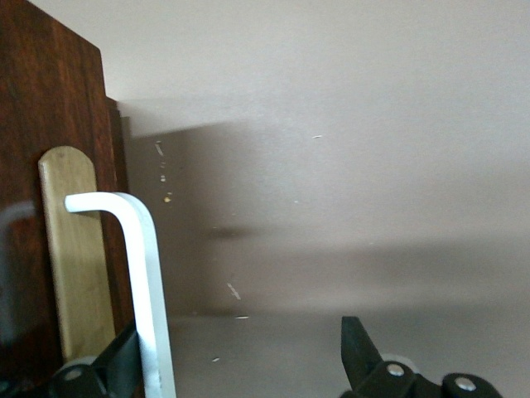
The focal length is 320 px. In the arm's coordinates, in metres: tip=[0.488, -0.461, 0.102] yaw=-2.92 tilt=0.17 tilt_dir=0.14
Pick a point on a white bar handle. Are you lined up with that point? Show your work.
White bar handle: at (129, 211)
Spot straight below the gripper: (278, 265)
Gap right in the picture: about -0.040 m
Gap up in the picture: about 0.061 m
Picture right, in the arm's axes = (cos(yaw), sin(yaw)) = (cos(-2.92), sin(-2.92)) = (-0.976, -0.220)
Picture up, in the arm's axes = (-sin(yaw), cos(yaw)) = (0.220, -0.976)
Move = gap right * picture right + gap up * picture up = -0.040 * (-0.976, -0.220) + 0.061 * (0.220, -0.976) = (0.052, -0.051) m
Target = tip + move = (0.488, -0.461) + (0.052, -0.051) = (0.540, -0.512) m
Distance to move = sqrt(0.052^2 + (-0.051)^2) = 0.073 m
Lined up (within 0.02 m)? 0.073 >= 0.02, so no
